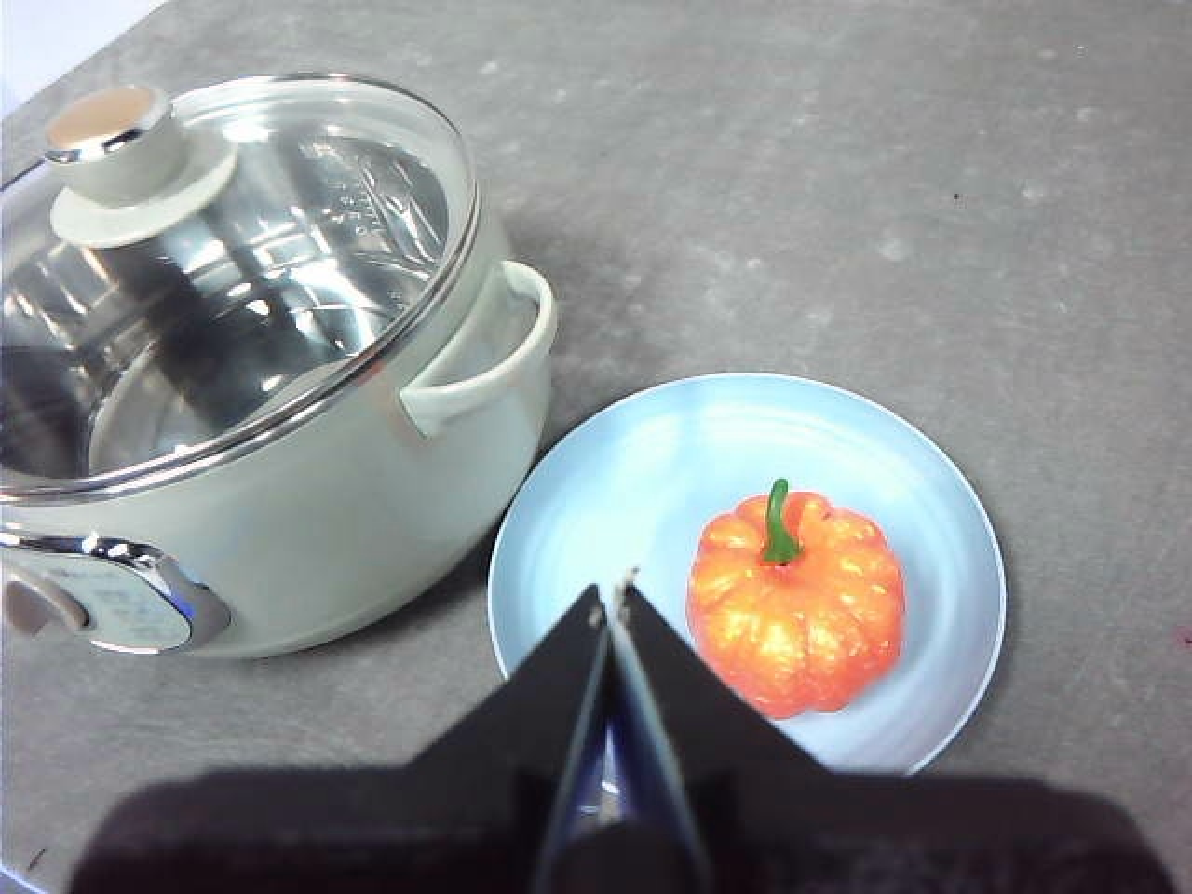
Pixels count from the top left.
<question>Suppose a pointer is wrongly resting on the pumpkin instead of the steamer. To fix it, should it slide left or right in the picture?</question>
<answer>left</answer>
<question>To touch the steamer and then the pumpkin, should the gripper travel to the right or left?</question>
<answer>right</answer>
<question>If this photo were flipped upside down, would the steamer appear below the pumpkin?</question>
<answer>yes</answer>
